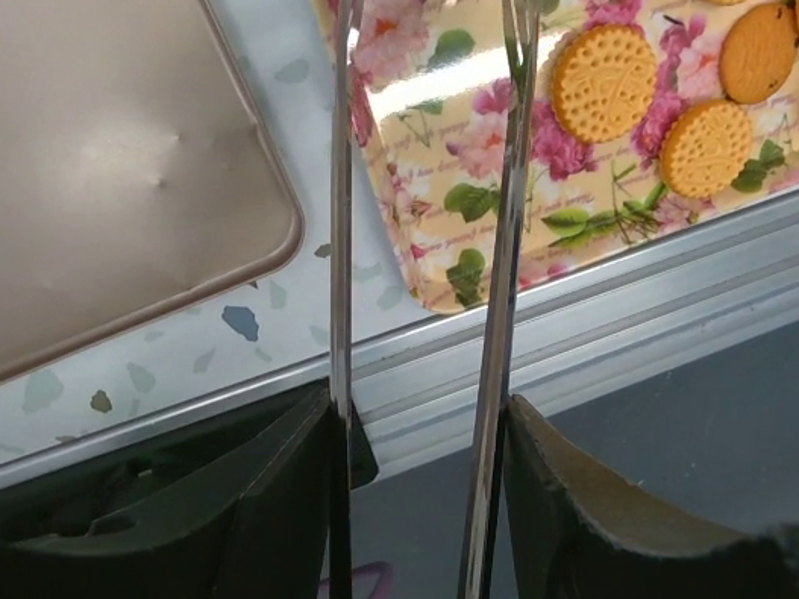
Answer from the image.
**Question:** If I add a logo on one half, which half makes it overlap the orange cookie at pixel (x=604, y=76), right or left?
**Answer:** right

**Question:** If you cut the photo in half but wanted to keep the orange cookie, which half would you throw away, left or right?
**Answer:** left

